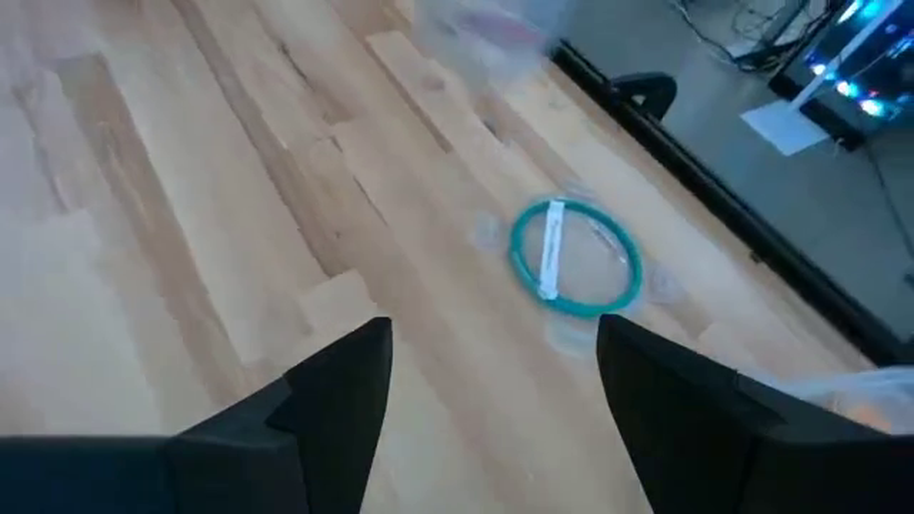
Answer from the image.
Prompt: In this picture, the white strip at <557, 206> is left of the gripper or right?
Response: right

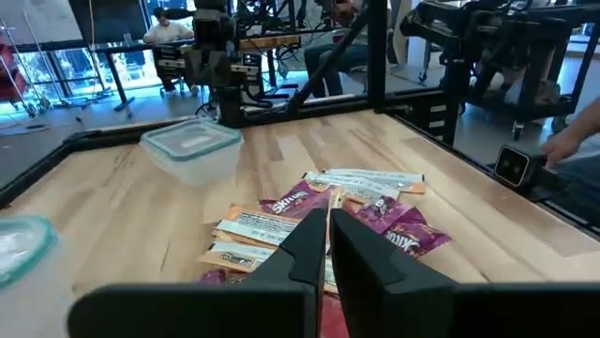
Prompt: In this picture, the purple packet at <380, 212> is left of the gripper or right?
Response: right

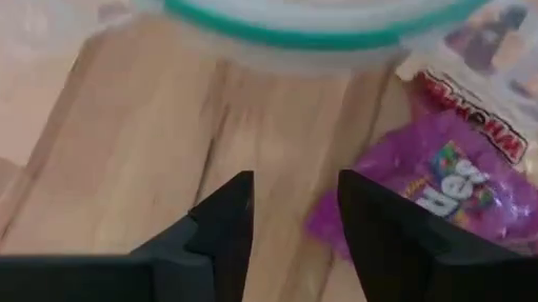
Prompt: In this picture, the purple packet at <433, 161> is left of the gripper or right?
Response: right

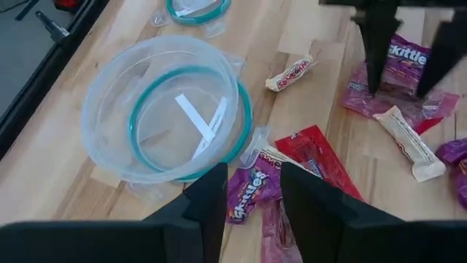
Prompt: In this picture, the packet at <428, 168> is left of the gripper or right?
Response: right

